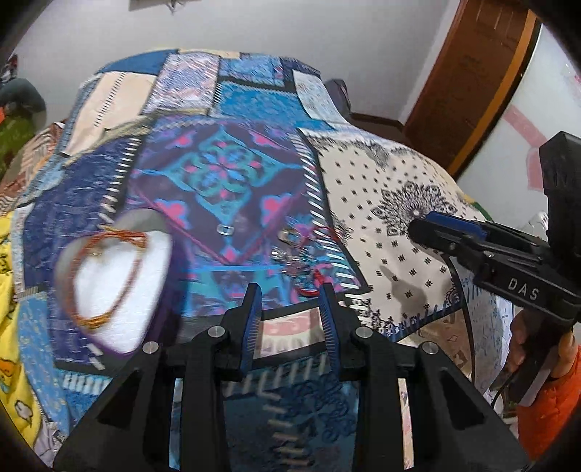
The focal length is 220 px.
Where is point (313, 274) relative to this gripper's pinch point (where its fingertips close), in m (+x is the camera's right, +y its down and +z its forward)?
(0.018, -0.002, 0.049)

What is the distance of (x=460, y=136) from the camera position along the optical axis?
1259 mm

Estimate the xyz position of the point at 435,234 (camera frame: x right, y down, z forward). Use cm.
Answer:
(9.9, 0.0, 13.1)

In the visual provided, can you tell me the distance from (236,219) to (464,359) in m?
0.26

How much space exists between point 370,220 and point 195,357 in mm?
224

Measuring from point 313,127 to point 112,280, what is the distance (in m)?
0.44

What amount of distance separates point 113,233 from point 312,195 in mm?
184

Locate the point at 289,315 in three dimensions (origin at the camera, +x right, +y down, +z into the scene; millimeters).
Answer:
(-1, 58, 153)

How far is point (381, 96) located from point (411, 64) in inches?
17.97

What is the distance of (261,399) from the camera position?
107 mm

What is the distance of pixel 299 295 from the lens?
0.541ft

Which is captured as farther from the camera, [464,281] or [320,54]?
[320,54]

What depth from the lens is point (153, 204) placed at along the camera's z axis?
16.9 cm

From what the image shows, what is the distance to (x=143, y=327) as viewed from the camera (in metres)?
0.09

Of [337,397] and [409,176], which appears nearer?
[337,397]

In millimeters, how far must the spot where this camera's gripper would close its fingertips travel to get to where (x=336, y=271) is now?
66

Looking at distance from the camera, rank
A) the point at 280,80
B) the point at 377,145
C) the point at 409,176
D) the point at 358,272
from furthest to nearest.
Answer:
the point at 280,80 > the point at 377,145 > the point at 409,176 > the point at 358,272

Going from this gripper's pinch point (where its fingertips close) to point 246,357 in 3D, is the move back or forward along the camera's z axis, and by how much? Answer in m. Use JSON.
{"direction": "back", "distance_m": 0.059}

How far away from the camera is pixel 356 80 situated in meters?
1.40

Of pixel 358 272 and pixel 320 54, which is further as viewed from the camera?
pixel 320 54

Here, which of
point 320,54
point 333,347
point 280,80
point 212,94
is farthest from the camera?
point 320,54

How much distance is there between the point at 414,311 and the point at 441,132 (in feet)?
6.33

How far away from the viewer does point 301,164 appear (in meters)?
0.23

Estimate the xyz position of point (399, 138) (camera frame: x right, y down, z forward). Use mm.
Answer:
(1021, -900, 1797)

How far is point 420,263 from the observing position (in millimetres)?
192

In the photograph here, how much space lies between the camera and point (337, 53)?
1.17 m

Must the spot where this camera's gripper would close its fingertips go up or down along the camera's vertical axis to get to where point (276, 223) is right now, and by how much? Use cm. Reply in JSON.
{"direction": "up", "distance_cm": 4.4}
